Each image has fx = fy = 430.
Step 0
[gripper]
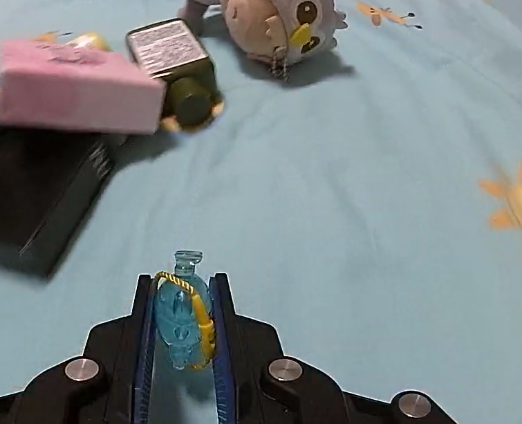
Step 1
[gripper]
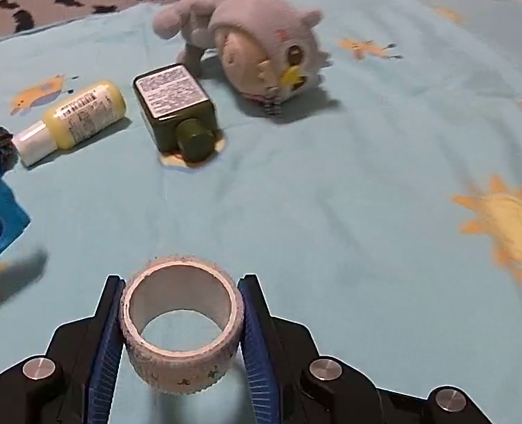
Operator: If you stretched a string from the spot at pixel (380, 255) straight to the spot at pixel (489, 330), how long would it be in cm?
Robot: 6.0
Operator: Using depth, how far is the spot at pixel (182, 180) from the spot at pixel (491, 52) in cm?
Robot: 32.6
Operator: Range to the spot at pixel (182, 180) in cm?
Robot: 23.5
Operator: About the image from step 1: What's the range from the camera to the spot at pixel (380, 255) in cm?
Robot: 18.5
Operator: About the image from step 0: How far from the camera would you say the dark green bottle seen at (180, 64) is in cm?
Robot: 21.4
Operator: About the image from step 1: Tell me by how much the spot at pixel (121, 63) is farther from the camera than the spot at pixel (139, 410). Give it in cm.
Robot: 20.4
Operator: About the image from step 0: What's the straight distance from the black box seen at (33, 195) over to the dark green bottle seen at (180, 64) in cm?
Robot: 10.6
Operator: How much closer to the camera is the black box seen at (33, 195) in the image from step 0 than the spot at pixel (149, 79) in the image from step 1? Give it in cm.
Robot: 11.5
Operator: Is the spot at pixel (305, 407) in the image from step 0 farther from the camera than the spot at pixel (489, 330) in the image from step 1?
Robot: no
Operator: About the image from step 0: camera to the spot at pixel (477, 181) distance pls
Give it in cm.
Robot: 17.7
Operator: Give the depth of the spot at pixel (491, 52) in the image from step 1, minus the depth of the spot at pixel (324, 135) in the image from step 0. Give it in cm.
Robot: 14.7
